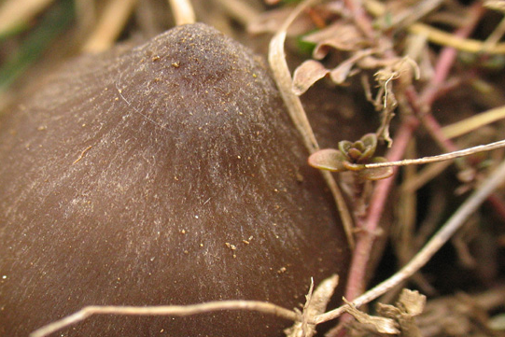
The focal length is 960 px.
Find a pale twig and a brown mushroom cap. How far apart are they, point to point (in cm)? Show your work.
Pale twig: at (161, 313), depth ≈ 7.5 cm
Brown mushroom cap: at (145, 229), depth ≈ 7.7 cm
Gap in the image plane ≈ 0.7 cm
Depth gap = 7.7 - 7.5 = 0.2 cm
Straight-line distance = √(gap in the image plane² + depth gap²) = √(0.7² + 0.2²) = 0.7 cm
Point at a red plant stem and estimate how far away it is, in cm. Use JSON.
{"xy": [371, 235], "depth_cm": 8.3}
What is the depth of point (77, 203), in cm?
7.9
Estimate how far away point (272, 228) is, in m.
0.079
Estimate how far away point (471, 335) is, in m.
0.089
